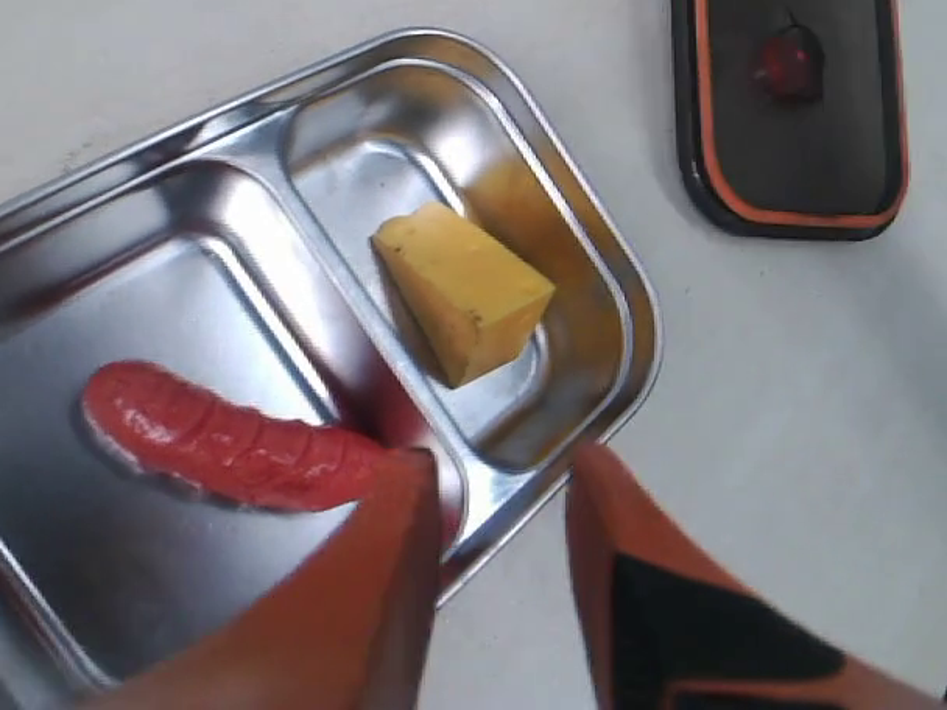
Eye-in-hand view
**Question:** How far do the fingertips need to slide left or right to match up with the cheese, in centimeters? Use signs: + is right.
**Answer:** -0.9

**Question:** How far does the hand need to go straight ahead to be even with the cheese, in centimeters?
**Answer:** 15.0

**Question:** 16 cm forward along the gripper axis — would that still leave it short of the red sausage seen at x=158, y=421?
**Answer:** No

**Question:** The red sausage sideways from the fingers: how far, in centimeters? Count right as positive.
**Answer:** -10.0

